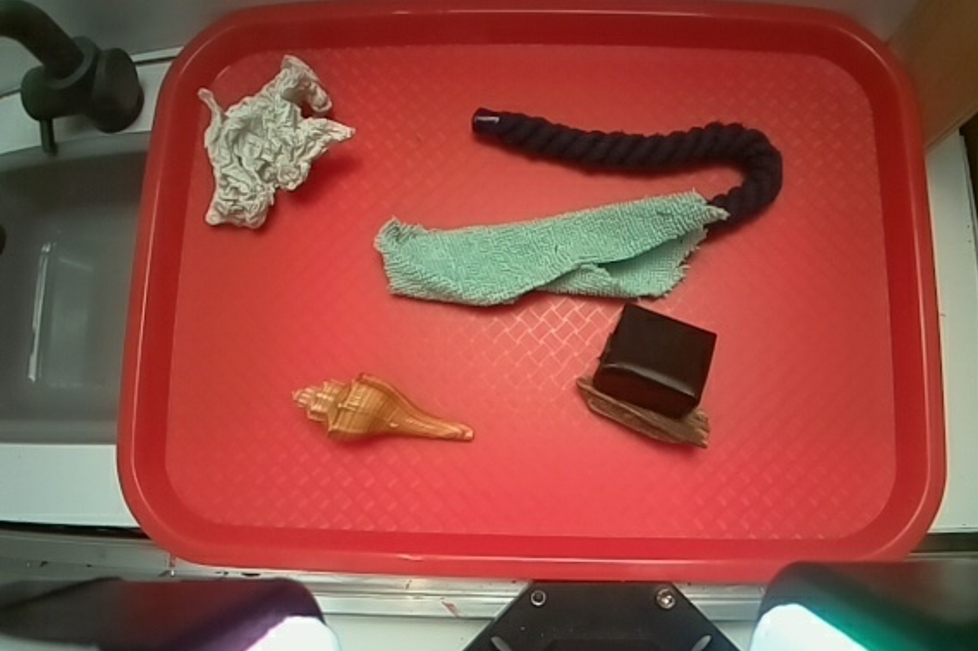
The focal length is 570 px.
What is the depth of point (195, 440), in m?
0.292
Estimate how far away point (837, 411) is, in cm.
28.4
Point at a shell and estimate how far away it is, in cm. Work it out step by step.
Position in the image: (372, 409)
Endpoints: (384, 382), (384, 437)
Size in the image = 437 - 382 = 55 px
Real size ~ 2.7 cm
Distance = focal length * real size / size in the image = 570 * 2.7 / 55 = 28.0 cm
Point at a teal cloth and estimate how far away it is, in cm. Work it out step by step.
Position in the image: (542, 258)
Endpoints: (386, 271), (699, 241)
Size in the image = sqrt((699 - 386)**2 + (271 - 241)**2) = 314 px
Real size ~ 15.7 cm
Distance = focal length * real size / size in the image = 570 * 15.7 / 314 = 28.5 cm
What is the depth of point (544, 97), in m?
0.302
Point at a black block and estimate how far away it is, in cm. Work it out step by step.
Position in the image: (655, 361)
Endpoints: (605, 345), (705, 382)
Size in the image = sqrt((705 - 605)**2 + (382 - 345)**2) = 107 px
Real size ~ 4.8 cm
Distance = focal length * real size / size in the image = 570 * 4.8 / 107 = 25.6 cm
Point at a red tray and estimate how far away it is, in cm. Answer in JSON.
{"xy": [516, 548], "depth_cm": 27.7}
